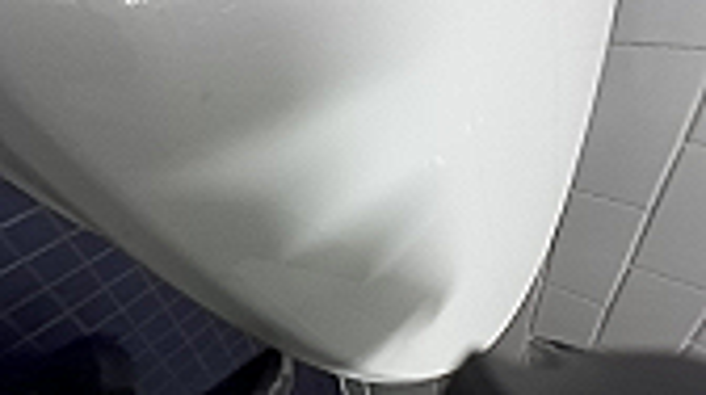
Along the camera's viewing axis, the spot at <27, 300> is 49.6 centimeters out.
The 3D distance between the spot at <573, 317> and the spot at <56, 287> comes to 72.9 centimeters.
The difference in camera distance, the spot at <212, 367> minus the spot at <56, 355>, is 25.9 centimeters.
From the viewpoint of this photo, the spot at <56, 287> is 51.9 centimeters away.
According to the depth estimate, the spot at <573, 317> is 53.6 centimeters from the camera.
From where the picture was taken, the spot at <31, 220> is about 47.3 centimeters away.
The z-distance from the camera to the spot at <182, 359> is 73.0 centimeters.
